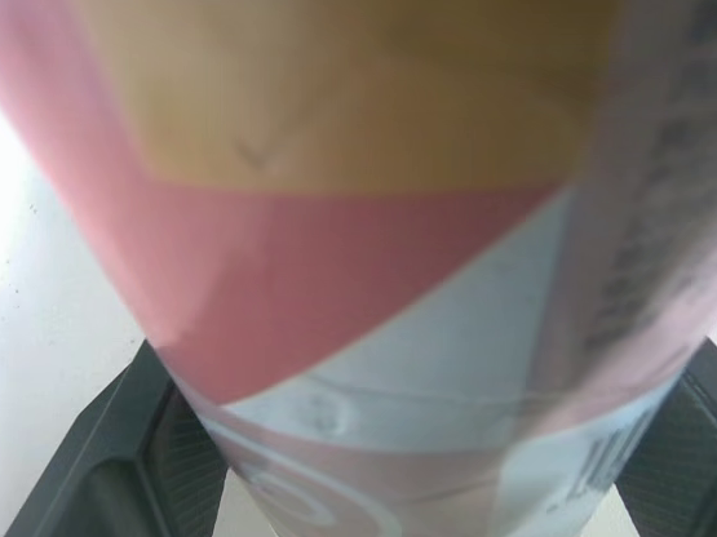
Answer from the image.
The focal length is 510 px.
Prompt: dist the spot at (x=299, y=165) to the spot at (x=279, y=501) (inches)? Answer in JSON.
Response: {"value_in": 1.8}

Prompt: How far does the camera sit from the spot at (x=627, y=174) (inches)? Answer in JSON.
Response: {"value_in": 1.7}

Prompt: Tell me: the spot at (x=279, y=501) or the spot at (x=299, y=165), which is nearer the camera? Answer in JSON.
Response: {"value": "spot at (x=299, y=165)"}

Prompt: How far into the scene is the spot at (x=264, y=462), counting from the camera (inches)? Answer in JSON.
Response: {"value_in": 2.4}

